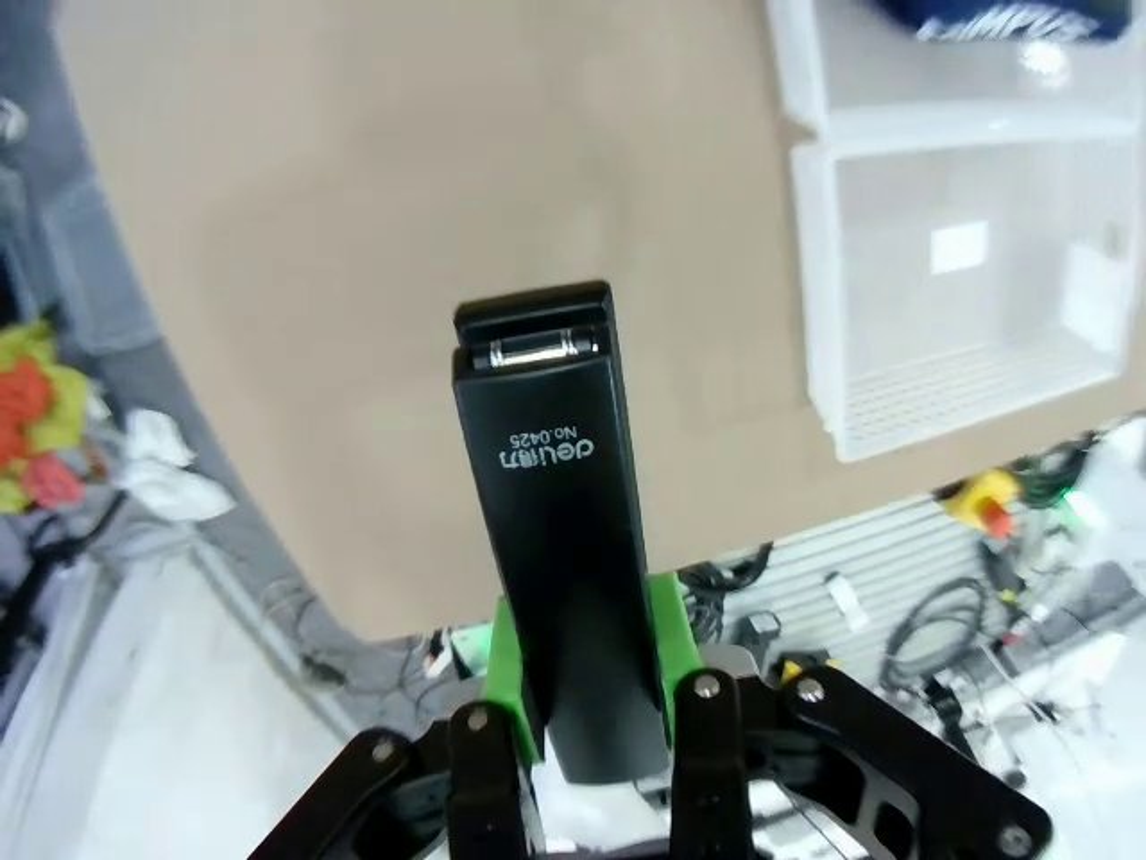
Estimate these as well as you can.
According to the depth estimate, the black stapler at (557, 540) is 11 centimeters from the camera.
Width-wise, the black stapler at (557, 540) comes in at 3 centimeters.
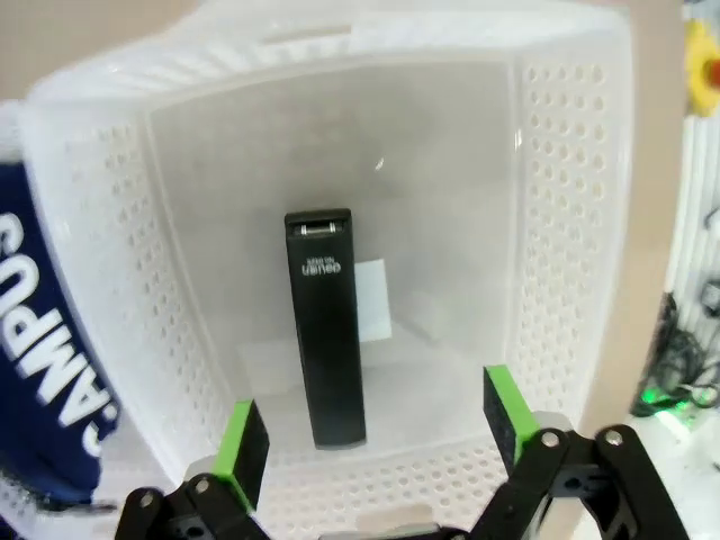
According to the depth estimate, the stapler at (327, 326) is 18 centimeters from the camera.
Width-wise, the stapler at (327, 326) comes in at 3 centimeters.
